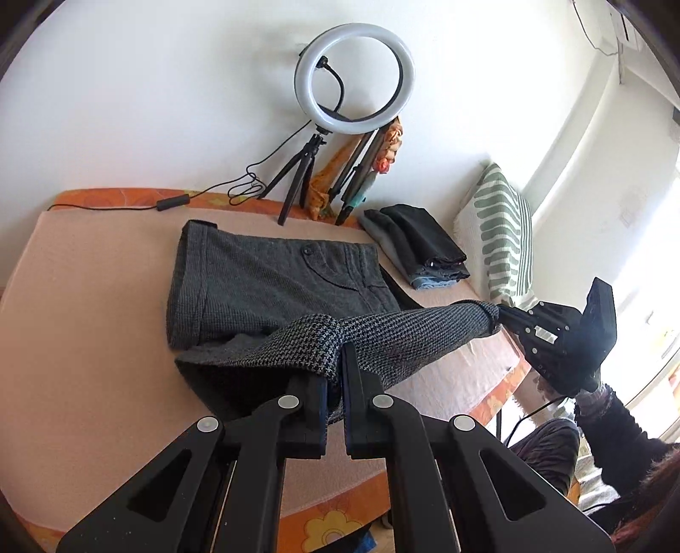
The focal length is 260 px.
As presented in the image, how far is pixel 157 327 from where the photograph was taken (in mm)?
257

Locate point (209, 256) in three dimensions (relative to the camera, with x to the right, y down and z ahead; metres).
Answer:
(-0.184, -0.036, 0.352)

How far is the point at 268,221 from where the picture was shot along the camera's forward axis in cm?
53.0

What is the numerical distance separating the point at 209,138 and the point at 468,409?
2.365ft

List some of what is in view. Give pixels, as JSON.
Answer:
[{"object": "white ring light", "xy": [355, 72]}, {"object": "pale pink padded table", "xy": [94, 340]}]

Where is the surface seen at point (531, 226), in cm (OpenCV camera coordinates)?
(101.4, -28.0, 105.7)

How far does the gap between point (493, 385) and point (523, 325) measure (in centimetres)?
32.4

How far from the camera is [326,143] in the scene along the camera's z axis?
1.837 ft

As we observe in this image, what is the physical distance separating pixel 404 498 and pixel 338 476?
248 millimetres

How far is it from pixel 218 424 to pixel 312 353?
5.0cm

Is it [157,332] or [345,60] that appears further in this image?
[345,60]

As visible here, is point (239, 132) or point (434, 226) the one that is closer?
point (239, 132)

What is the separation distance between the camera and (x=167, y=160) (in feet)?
1.372

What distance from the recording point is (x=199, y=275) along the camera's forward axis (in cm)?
28.7

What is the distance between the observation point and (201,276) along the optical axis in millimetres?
287

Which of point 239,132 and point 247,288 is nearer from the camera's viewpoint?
point 247,288

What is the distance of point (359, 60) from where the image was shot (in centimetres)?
41.3

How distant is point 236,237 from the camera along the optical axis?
1.334ft
